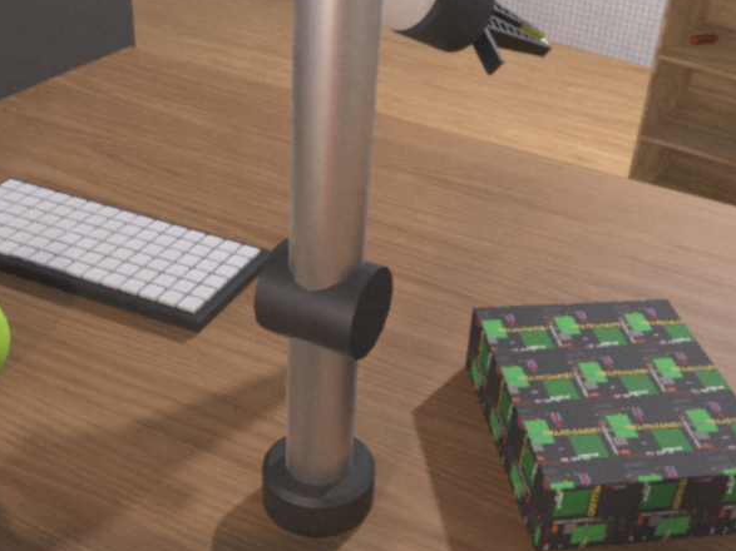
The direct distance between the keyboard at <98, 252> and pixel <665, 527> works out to 53.7 centimetres.
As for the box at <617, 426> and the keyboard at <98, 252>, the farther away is the keyboard.
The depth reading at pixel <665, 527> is 63.4 centimetres.
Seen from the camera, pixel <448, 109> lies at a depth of 284.1 centimetres.
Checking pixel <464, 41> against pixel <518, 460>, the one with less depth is pixel <518, 460>.
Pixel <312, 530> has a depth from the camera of 62.2 centimetres.
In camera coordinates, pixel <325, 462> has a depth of 61.2 centimetres.
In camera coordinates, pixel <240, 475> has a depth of 67.6 centimetres.
